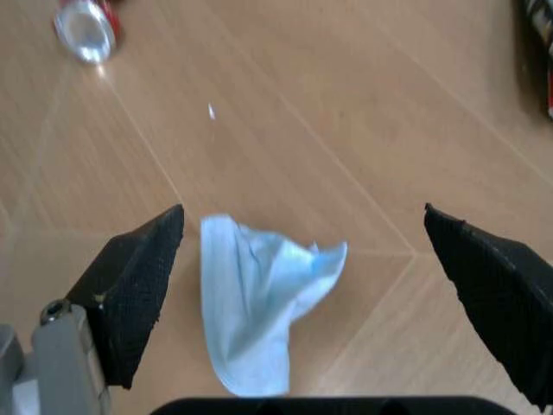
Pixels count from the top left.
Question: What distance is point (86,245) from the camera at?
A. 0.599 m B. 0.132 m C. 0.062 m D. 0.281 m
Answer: D

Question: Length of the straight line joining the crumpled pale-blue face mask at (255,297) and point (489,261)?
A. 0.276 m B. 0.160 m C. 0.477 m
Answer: B

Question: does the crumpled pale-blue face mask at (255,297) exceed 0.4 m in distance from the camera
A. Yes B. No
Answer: B

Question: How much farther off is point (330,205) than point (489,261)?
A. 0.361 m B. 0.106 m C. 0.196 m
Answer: C

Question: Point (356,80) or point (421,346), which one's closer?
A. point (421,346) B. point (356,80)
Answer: A

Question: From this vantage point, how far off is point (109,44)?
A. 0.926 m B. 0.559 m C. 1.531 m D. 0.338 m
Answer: D

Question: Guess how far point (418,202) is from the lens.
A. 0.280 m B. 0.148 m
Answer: A

